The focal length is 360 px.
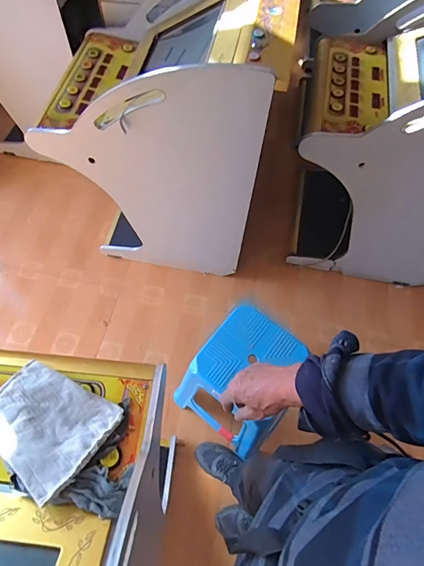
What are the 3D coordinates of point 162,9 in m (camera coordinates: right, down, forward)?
(-0.177, -0.975, 1.243)

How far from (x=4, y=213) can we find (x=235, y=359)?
5.104ft

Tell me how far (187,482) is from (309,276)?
39.98 inches

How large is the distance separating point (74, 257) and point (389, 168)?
140.4cm

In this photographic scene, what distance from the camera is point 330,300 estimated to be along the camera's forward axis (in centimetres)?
166.4

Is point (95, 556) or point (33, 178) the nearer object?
point (95, 556)

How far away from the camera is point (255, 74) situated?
2.687 ft

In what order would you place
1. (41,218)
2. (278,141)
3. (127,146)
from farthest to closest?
(278,141)
(41,218)
(127,146)

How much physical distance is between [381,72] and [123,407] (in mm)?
1387

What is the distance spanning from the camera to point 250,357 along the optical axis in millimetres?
1069

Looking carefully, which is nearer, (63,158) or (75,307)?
(63,158)

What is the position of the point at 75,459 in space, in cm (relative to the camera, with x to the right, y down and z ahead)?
(-24.5, 31.4, 63.9)

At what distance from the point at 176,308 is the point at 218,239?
0.384 m

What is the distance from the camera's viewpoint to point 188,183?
1.248 meters

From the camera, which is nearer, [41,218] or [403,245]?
[403,245]

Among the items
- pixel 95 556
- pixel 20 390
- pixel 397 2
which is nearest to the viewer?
pixel 95 556

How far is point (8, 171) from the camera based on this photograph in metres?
2.011

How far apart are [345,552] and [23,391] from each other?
25.07 inches

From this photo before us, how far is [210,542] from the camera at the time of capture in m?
1.284

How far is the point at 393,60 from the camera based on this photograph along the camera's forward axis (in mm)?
1285

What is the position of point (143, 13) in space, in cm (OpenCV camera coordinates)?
(-26.0, -102.0, 131.8)

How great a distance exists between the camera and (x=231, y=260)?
158.7 centimetres

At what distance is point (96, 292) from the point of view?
1.666 meters
